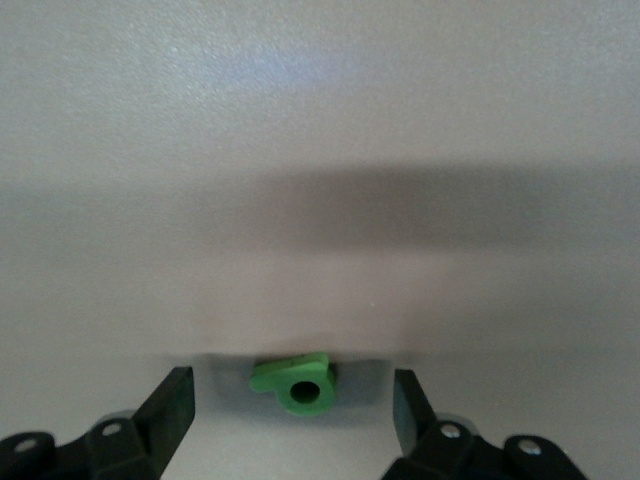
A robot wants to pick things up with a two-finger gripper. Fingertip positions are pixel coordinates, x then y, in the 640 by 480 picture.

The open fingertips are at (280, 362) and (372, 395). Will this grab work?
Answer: No

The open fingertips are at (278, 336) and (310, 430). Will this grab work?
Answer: Yes

